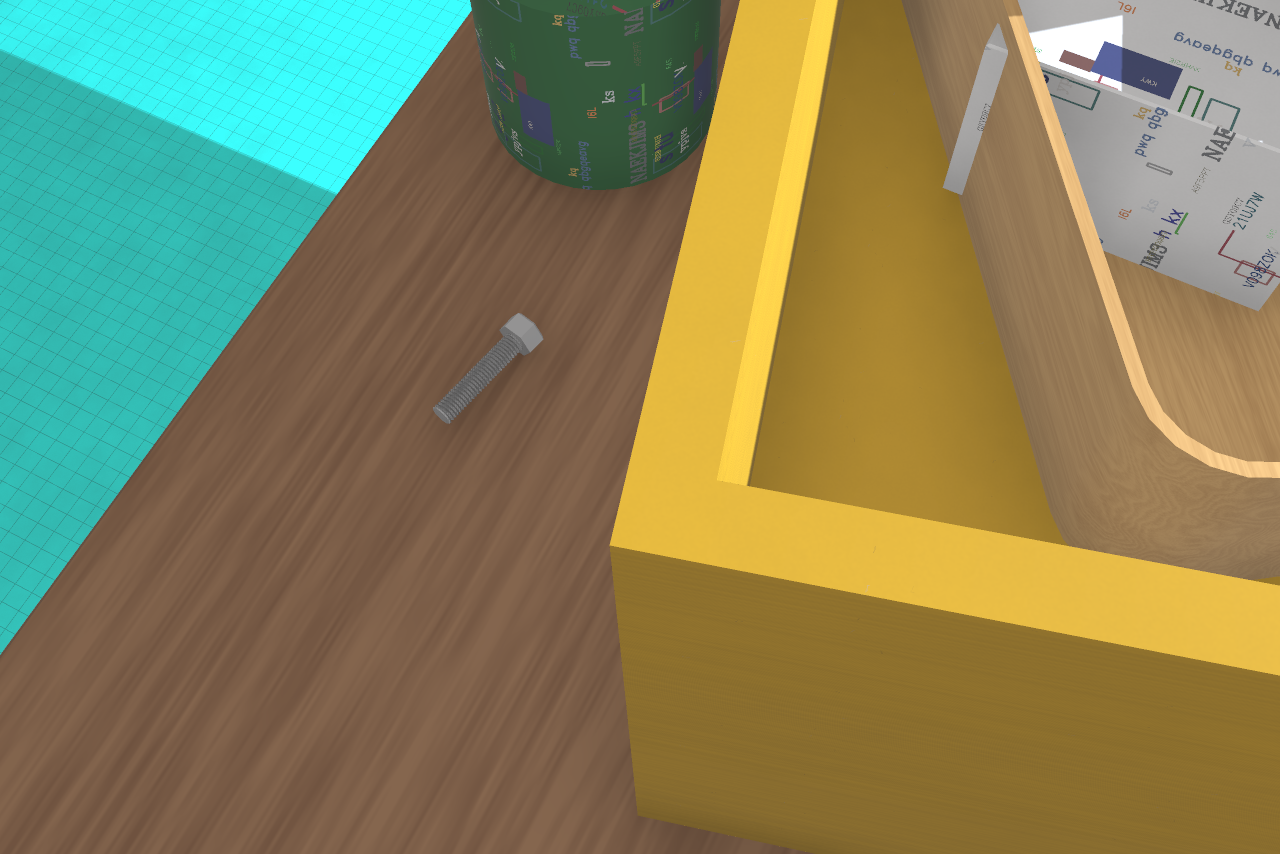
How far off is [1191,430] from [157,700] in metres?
0.344

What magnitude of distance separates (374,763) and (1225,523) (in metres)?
0.257

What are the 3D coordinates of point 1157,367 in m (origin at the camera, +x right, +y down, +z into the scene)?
(0.175, -0.020, 0.462)

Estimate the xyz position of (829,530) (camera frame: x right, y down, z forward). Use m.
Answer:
(0.029, 0.016, 0.208)

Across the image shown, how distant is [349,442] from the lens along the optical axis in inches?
18.16

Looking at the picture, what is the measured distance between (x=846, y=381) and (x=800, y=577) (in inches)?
10.50

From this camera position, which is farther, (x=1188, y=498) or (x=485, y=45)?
(x=485, y=45)

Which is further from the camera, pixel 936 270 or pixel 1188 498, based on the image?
pixel 936 270

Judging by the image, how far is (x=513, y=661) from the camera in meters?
0.427

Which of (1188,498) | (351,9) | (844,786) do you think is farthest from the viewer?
(351,9)

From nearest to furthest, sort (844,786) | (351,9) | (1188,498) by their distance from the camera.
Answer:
(844,786) → (1188,498) → (351,9)

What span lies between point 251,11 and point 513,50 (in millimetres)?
1101

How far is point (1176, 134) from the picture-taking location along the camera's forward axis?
1.382 ft

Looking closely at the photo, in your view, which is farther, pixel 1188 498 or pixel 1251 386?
pixel 1251 386

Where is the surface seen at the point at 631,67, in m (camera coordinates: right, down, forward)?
(-0.003, -0.116, 0.442)

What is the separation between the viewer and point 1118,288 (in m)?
0.476

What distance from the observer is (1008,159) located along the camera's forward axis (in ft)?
1.440

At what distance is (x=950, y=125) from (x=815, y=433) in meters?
0.131

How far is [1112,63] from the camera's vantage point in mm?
423

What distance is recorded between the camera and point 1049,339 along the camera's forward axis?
1.387 feet

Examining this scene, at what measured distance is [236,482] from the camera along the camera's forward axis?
0.456 meters

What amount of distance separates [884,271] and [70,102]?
1153mm

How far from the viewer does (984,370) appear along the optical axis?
0.466 meters
